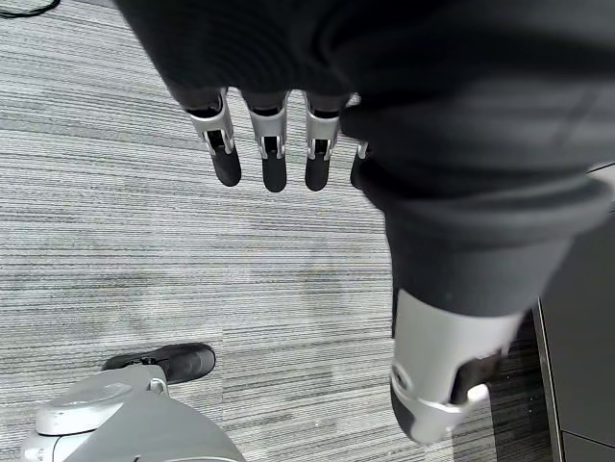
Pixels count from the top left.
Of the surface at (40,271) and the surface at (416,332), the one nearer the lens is the surface at (416,332).
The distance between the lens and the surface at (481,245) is 6 centimeters.
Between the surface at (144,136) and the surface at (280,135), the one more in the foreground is the surface at (280,135).
